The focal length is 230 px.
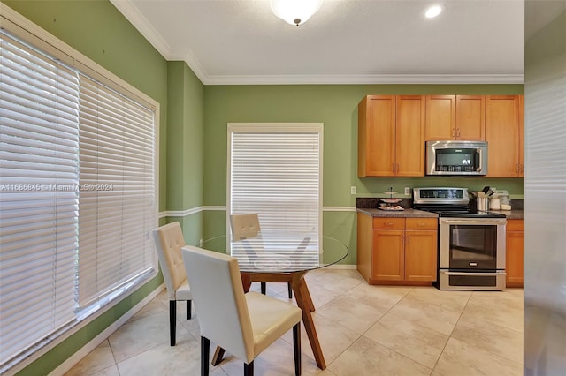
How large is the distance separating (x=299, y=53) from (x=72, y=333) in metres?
3.27

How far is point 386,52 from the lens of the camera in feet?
8.73

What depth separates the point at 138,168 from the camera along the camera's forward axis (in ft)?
7.24

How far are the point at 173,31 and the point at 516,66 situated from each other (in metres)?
4.18

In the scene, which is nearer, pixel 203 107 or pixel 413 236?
pixel 413 236

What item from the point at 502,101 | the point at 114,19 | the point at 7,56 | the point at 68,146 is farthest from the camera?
the point at 502,101

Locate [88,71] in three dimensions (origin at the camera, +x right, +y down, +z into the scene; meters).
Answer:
(-1.41, -0.84, 1.63)

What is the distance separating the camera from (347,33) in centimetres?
233

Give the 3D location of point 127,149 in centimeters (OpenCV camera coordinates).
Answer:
(-143, -35, 207)

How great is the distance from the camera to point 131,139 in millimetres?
2119

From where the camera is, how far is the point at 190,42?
250 centimetres

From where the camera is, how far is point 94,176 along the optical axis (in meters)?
1.71

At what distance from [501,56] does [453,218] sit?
6.68ft

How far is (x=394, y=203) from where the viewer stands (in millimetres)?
3230

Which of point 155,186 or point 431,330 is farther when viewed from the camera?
point 155,186

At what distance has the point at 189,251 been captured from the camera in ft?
3.74

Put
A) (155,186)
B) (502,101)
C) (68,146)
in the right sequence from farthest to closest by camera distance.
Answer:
(502,101), (155,186), (68,146)

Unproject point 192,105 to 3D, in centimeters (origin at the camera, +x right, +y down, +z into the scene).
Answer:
(-118, -108, 294)

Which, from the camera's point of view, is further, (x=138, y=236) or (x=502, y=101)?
(x=502, y=101)

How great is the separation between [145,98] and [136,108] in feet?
0.50

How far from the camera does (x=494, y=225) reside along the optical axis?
2.65 metres

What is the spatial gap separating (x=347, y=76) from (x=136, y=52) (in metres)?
2.57

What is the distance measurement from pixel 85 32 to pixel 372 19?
2375mm
